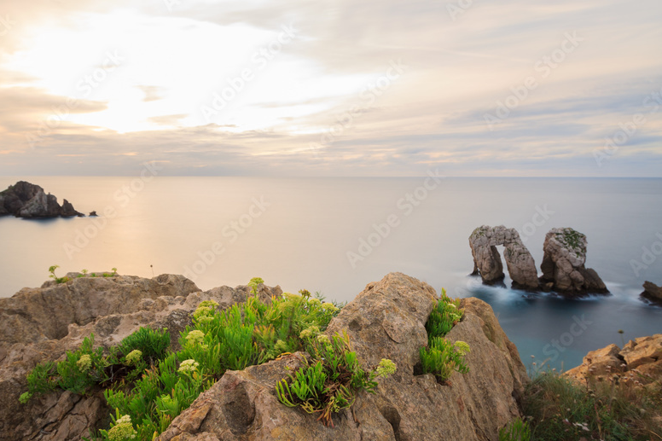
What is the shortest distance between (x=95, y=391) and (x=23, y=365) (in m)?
1.16

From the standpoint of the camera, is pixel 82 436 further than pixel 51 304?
No

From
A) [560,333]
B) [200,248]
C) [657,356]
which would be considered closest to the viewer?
[657,356]

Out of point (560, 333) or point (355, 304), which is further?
point (560, 333)

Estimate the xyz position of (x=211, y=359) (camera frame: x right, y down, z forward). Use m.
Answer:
(-1.29, 1.50, 3.69)

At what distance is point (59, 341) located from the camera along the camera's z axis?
5.10 metres

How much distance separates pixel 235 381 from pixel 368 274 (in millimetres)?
38238

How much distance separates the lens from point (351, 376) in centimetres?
343

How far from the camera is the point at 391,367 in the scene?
3.48 metres

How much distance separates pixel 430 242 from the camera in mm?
61820

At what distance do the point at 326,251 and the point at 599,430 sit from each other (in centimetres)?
4259

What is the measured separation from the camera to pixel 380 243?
58.5m

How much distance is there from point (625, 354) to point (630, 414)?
6620mm

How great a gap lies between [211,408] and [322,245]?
48173mm

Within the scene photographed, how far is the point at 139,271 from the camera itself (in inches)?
1080

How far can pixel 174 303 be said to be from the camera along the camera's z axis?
687cm

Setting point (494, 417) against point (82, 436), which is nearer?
point (82, 436)

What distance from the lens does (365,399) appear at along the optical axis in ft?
11.4

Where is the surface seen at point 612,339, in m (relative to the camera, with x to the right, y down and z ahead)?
(22.15, 9.66, 30.27)

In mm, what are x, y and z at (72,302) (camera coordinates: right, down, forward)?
(-6349, 2029, 8230)

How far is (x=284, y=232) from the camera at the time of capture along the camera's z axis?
190 feet

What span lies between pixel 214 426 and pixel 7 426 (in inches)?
118

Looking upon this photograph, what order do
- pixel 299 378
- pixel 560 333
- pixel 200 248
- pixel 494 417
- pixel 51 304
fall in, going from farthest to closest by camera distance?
pixel 200 248 > pixel 560 333 > pixel 51 304 > pixel 494 417 > pixel 299 378
